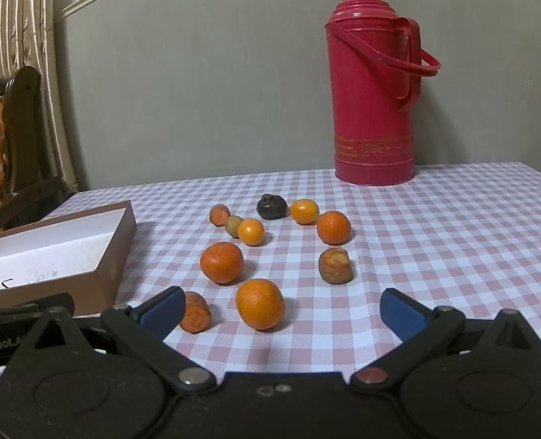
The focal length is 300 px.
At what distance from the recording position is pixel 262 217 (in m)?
0.419

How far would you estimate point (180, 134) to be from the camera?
0.662 meters

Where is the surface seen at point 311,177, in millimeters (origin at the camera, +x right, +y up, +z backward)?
(77, 79, -566)

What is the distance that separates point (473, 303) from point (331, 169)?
18.64 inches

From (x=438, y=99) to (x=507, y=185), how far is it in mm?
239

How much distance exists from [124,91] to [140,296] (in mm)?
584

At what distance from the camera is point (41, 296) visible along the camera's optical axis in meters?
0.227

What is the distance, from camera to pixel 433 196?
0.414 metres

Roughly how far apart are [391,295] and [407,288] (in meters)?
0.142

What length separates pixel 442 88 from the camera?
1.709ft

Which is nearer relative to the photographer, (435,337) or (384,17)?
(435,337)

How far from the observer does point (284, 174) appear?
0.601 meters

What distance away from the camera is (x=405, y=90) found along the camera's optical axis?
425 millimetres

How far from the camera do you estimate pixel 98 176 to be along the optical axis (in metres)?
0.746

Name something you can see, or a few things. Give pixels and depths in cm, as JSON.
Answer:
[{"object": "box", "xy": [106, 256], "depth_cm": 27.4}, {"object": "checked cloth", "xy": [453, 236], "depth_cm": 30.3}, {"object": "orange", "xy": [260, 303], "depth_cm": 20.9}, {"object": "flask", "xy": [374, 86], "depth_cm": 42.2}]

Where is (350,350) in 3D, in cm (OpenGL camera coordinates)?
(5.5, -9.1, -19.0)

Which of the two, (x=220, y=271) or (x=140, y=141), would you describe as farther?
(x=140, y=141)

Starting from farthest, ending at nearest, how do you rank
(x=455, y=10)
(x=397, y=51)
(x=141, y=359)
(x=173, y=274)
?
(x=455, y=10), (x=397, y=51), (x=173, y=274), (x=141, y=359)
